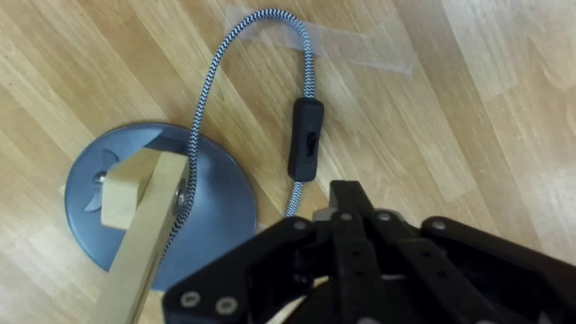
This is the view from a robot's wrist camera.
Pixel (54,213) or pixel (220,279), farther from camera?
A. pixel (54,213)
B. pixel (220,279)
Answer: A. pixel (54,213)
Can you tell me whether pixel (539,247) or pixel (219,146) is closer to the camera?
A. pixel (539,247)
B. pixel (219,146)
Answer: B. pixel (219,146)
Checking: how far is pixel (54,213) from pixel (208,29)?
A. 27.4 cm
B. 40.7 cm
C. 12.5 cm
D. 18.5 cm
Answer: D. 18.5 cm
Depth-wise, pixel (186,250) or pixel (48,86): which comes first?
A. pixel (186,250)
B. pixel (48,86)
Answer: B. pixel (48,86)
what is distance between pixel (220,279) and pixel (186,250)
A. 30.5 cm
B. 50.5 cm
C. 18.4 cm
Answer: C. 18.4 cm
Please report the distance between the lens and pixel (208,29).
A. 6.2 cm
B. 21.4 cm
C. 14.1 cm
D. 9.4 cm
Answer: B. 21.4 cm
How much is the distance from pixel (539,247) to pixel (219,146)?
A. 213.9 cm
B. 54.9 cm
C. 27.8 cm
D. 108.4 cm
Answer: C. 27.8 cm
